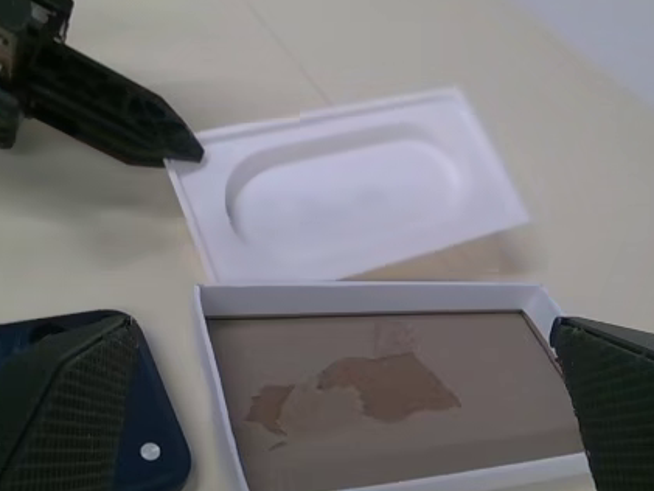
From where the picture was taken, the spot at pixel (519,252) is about 33.5 centimeters away.
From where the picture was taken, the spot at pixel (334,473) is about 20.8 centimeters away.
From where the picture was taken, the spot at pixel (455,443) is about 23.4 centimeters away.
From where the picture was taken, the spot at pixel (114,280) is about 24.0 centimeters away.
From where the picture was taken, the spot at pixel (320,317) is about 26.4 centimeters away.
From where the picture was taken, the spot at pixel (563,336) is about 9.9 centimeters away.
